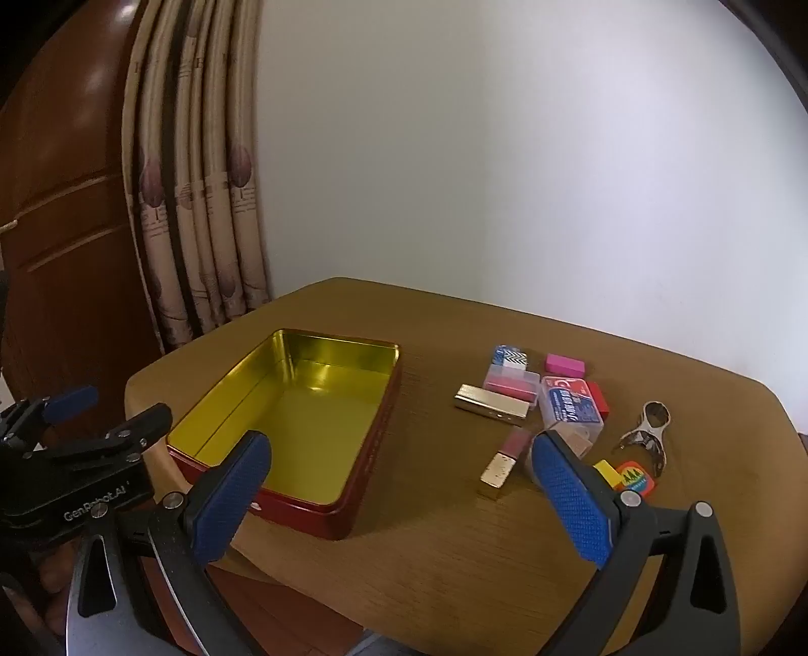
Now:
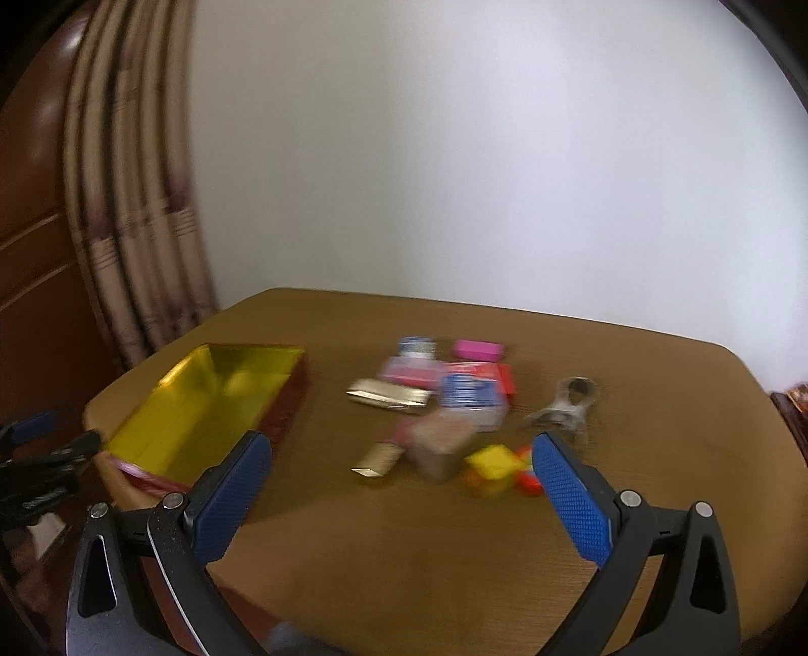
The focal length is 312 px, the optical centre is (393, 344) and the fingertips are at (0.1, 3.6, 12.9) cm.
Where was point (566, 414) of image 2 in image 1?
[650, 436]
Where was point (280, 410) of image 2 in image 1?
[384, 411]
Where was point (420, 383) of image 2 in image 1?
[520, 394]
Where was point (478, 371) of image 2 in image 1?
[573, 387]
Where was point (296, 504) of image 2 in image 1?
[410, 514]
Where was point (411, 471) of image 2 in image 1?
[526, 483]
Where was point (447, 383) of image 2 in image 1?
[553, 397]
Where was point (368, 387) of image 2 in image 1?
[474, 393]
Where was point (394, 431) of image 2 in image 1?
[503, 441]
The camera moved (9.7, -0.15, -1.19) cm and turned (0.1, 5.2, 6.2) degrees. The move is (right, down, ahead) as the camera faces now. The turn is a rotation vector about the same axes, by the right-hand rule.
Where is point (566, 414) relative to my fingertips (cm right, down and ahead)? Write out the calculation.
In image 1: (650, 436)
Lens distortion: too large to triangulate
Depth by eye ~ 30.3 cm
Right of the camera ~ 19.3 cm
Down from the camera ~ 7.8 cm
From the fingertips = (right, down, depth) - fingertips = (19.3, 7.8, 30.3) - (0.1, 3.6, 12.9) = (19.2, 4.2, 17.4) cm
Between the fingers? no
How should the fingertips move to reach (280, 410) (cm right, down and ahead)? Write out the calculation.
In image 1: (384, 411)
Lens distortion: too large to triangulate
Depth by eye ~ 33.0 cm
Right of the camera ~ -12.9 cm
Down from the camera ~ 7.4 cm
From the fingertips = (right, down, depth) - fingertips = (-12.9, 7.4, 33.0) - (0.1, 3.6, 12.9) = (-13.0, 3.8, 20.1) cm
Between the fingers? no
